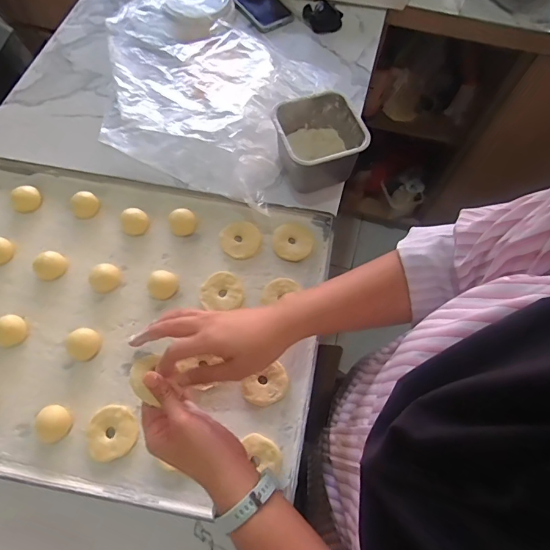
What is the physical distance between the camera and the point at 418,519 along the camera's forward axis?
0.21 meters

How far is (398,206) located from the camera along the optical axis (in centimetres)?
133.2

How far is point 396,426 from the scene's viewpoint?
9.27 inches

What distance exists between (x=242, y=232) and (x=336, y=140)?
206mm

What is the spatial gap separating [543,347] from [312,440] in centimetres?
77.4

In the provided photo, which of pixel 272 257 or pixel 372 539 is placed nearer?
pixel 372 539

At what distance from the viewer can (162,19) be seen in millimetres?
719

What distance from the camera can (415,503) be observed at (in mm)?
216

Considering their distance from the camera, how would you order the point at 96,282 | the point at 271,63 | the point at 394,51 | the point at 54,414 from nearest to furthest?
the point at 54,414 → the point at 96,282 → the point at 271,63 → the point at 394,51

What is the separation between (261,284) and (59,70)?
55.2cm

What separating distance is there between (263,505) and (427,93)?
1.05m

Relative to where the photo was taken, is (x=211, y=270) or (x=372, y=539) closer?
(x=372, y=539)

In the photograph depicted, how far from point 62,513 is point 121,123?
1.788 feet

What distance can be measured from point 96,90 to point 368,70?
1.592 feet

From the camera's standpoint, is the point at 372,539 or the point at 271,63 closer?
the point at 372,539

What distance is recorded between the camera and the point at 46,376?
494 millimetres

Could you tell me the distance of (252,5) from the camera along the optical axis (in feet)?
2.50

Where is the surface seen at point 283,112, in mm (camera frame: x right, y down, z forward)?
(12, -233, 563)

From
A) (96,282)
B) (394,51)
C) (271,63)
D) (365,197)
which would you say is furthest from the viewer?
(365,197)

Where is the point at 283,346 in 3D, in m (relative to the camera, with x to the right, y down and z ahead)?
(0.009, 0.070, 0.387)

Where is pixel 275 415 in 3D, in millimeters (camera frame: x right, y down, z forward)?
(1, 173, 481)

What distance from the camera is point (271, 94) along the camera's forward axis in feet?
2.10

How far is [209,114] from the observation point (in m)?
0.61
